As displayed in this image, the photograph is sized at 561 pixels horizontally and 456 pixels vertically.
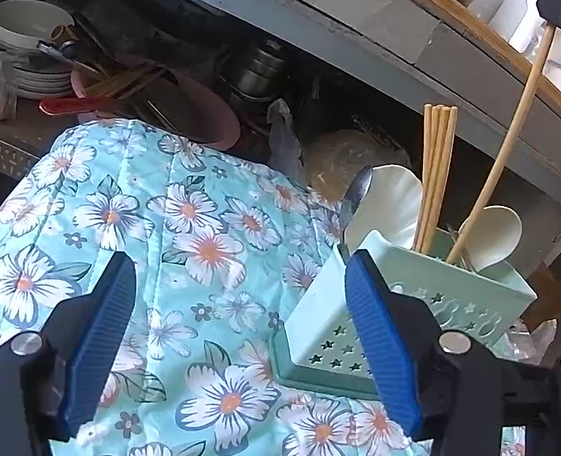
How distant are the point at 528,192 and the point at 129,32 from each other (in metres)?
0.770

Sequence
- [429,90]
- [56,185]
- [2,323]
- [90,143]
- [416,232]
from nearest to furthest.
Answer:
[2,323] → [416,232] → [56,185] → [90,143] → [429,90]

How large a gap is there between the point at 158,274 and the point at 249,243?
0.348ft

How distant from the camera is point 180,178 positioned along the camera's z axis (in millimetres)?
434

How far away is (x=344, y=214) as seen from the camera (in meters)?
0.321

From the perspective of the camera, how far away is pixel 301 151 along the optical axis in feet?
2.370

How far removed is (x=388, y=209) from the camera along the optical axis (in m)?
0.333

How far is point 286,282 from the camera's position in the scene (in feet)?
1.335

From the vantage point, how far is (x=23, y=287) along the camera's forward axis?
26.3cm

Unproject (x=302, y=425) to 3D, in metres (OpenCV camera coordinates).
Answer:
(0.019, 0.150, 0.304)

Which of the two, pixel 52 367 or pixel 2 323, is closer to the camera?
pixel 52 367

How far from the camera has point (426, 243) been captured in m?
0.311

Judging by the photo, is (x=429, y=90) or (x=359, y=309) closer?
(x=359, y=309)

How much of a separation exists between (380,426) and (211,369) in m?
0.152

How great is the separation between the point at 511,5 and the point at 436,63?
571mm

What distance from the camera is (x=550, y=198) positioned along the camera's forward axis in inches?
24.94

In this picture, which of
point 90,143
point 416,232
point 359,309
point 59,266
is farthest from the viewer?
point 90,143

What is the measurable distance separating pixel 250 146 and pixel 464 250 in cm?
55.2

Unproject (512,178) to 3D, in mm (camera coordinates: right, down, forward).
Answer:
(420, -72, 702)

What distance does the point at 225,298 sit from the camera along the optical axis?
0.355 m

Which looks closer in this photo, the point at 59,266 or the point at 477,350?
the point at 477,350

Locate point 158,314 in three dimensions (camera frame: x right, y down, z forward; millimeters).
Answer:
(-87, 65, 305)

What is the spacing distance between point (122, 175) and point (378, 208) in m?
0.240
